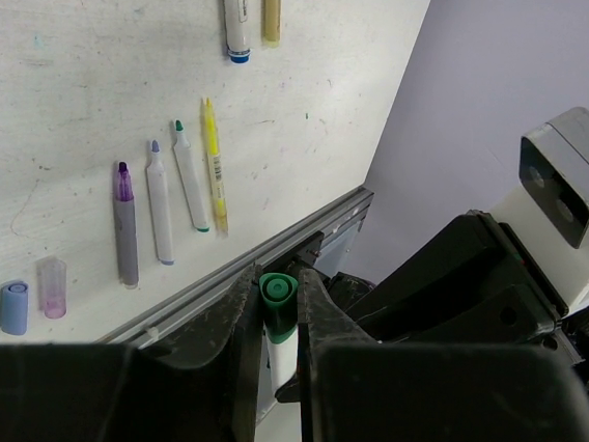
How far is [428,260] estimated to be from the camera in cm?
19.4

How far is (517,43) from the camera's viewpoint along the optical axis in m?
0.579

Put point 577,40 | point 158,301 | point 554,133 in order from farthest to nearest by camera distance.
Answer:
point 577,40, point 158,301, point 554,133

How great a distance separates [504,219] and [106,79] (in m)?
0.218

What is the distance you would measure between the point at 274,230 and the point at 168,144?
236 millimetres

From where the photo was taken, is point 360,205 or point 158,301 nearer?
point 158,301

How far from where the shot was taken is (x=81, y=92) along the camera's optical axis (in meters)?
0.212

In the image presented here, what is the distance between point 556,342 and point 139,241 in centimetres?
26.5

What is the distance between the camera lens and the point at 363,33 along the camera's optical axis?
17.68 inches

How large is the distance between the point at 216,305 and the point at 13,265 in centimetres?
18.1

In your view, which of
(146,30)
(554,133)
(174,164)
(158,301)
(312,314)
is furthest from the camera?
(158,301)

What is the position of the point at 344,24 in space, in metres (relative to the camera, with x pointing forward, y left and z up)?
(0.407, -0.050, 0.195)

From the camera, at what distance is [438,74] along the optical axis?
65.0 cm

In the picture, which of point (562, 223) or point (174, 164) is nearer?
point (562, 223)

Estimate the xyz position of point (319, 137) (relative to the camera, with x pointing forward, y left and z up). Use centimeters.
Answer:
(48.2, -3.0, 9.8)

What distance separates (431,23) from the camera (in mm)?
627

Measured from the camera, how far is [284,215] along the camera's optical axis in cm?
50.3

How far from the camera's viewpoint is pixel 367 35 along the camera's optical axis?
0.460 m

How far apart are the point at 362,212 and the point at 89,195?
1.992 ft

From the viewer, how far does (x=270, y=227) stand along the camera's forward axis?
0.487 metres

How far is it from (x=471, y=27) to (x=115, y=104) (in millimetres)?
564

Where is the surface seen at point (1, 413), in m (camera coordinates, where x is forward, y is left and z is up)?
(0.031, 0.022, -0.015)

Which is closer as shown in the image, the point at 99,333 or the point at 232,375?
the point at 232,375
